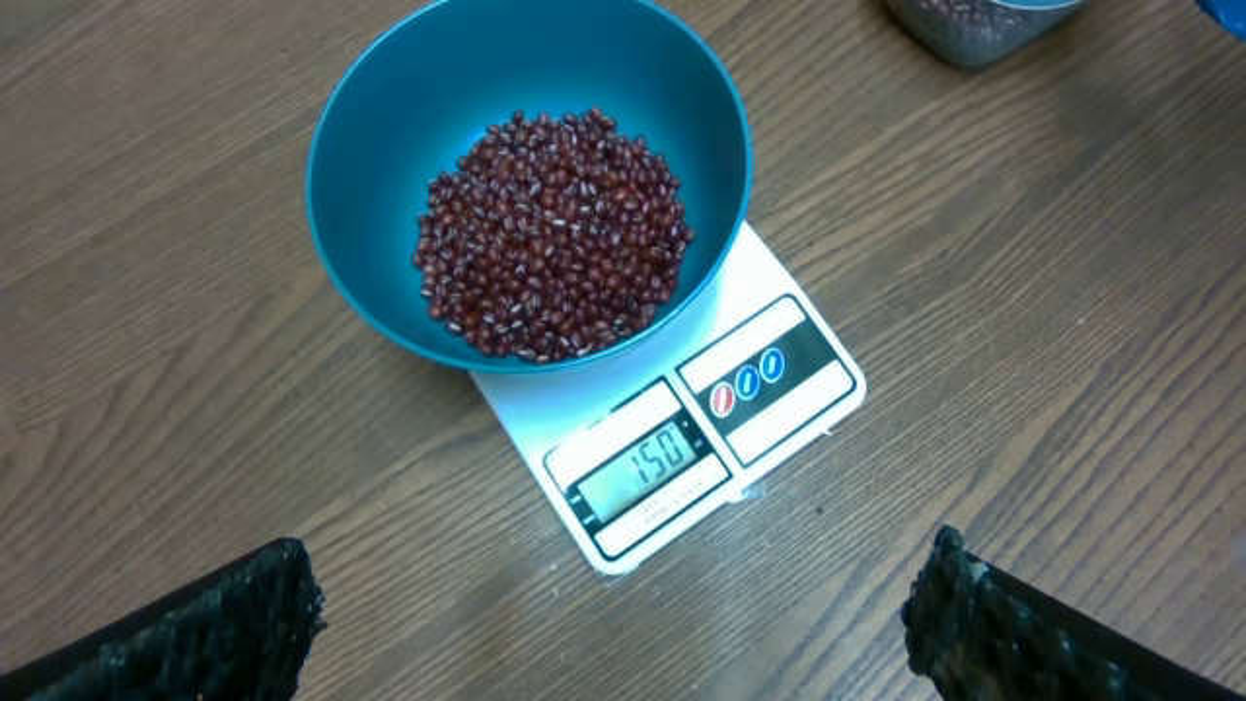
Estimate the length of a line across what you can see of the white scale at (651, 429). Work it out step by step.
Real span ≈ 15.3 cm
Opposite edges: (538, 481), (811, 304)
Apparent span = √((811 - 538)² + (481 - 304)²) = 325 px
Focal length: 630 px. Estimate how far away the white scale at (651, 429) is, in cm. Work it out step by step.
Depth = focal length × real span / apparent span = 630 × 15.3 / 325 = 29.7 cm
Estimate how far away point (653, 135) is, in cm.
29.9
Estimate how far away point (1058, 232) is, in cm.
33.2
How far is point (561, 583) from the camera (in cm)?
29.0
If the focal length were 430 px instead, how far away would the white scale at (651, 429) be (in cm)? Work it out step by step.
Depth = focal length × real span / apparent span = 430 × 15.3 / 325 = 20.2 cm
